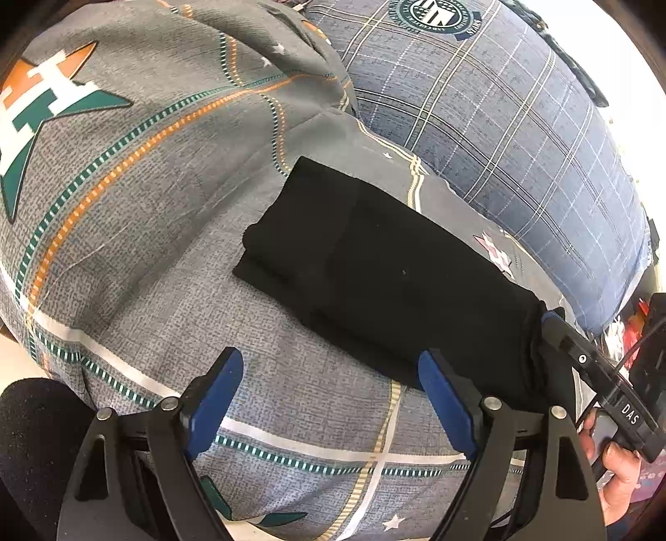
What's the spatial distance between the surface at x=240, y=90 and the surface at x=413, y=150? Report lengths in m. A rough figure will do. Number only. 0.35
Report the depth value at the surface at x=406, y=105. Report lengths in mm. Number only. 337
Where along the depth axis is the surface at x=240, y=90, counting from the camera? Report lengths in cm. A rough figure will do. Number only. 13
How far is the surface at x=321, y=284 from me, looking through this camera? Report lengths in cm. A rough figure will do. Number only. 14
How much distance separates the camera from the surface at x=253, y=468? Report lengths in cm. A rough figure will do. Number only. 9
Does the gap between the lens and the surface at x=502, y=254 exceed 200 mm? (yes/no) yes
